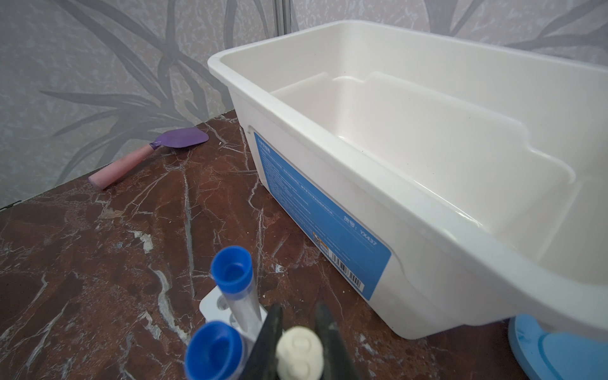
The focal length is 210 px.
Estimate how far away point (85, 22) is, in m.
0.360
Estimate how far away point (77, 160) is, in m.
0.439
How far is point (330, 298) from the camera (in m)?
0.233
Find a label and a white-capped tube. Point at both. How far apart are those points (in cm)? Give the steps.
Label: pixel (322, 224), depth: about 20.6 cm
White-capped tube: pixel (300, 349), depth: about 6.8 cm
Offset in the image plane: about 3.0 cm
Depth offset = 20.6 - 6.8 = 13.8 cm
Straight-line distance = sqrt(offset in the image plane^2 + depth offset^2) = sqrt(3.0^2 + 13.8^2) = 14.1 cm
